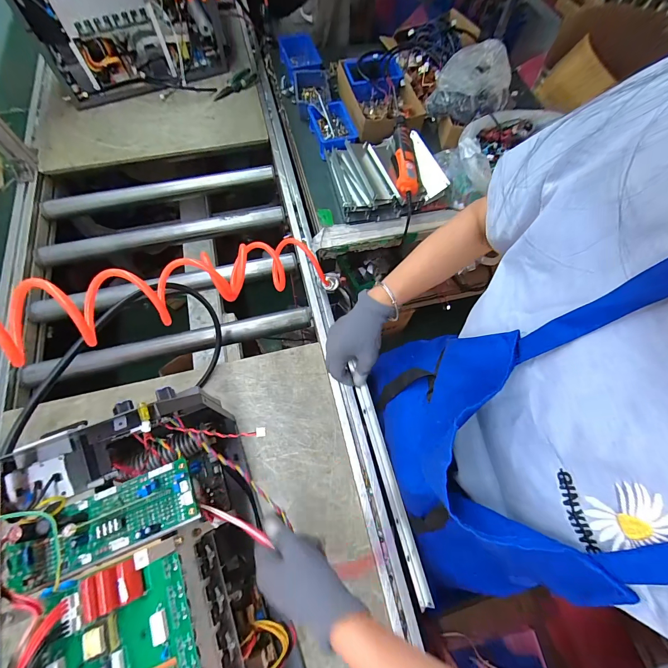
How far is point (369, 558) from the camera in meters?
0.527

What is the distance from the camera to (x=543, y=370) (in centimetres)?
22.7

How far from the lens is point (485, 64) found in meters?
0.810

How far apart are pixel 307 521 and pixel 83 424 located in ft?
1.181

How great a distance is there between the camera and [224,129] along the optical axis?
90.5cm

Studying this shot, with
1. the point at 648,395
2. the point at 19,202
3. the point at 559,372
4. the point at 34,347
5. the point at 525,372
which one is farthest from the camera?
the point at 19,202

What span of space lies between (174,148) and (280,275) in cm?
66.2

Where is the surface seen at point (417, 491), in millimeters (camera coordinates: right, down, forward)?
(108, 205, 420)

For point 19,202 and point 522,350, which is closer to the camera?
point 522,350

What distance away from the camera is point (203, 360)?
88.0 cm

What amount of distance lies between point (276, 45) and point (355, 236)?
75.8 centimetres

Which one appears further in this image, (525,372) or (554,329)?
(525,372)

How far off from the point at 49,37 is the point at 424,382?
1.264 meters

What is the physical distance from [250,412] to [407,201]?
568 mm

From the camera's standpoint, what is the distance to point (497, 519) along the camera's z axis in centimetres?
23.6

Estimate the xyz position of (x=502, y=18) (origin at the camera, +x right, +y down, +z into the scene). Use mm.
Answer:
(999, -1870, 1913)

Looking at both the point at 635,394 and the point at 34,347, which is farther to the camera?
the point at 34,347

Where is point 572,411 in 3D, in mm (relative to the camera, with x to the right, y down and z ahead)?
(154, 50, 208)

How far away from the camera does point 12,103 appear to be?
0.922 meters

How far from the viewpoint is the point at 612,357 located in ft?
0.616

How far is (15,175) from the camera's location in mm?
814

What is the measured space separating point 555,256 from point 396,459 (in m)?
0.355

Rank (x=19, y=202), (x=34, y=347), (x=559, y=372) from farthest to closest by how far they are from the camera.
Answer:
(x=19, y=202), (x=34, y=347), (x=559, y=372)
